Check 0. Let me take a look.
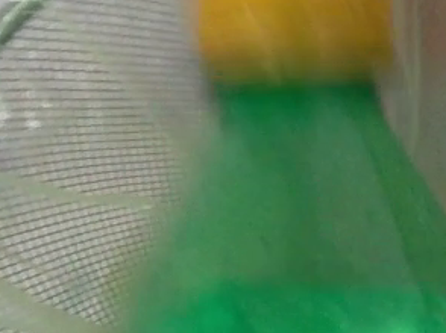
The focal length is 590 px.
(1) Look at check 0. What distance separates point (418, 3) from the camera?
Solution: 166 mm or so.
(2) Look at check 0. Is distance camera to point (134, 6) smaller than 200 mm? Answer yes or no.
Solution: yes
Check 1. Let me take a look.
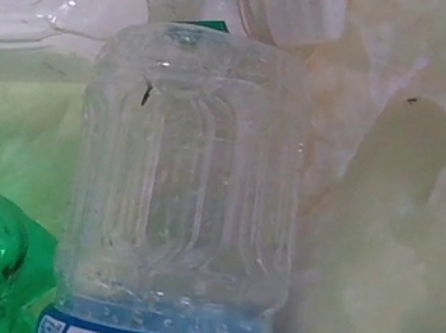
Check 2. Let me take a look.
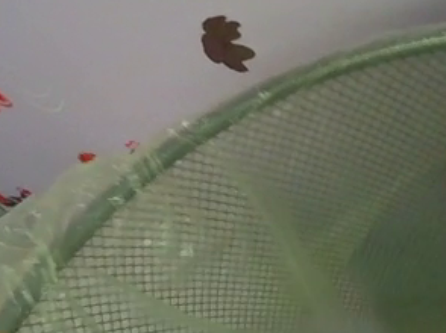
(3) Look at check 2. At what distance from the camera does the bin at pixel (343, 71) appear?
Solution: Estimated at 179 mm.
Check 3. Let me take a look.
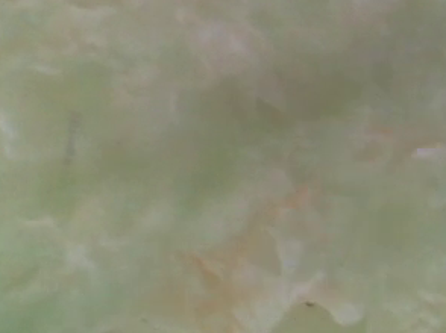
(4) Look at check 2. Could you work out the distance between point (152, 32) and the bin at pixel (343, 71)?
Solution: I get 191 mm.
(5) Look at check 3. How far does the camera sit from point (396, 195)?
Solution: Approximately 252 mm.
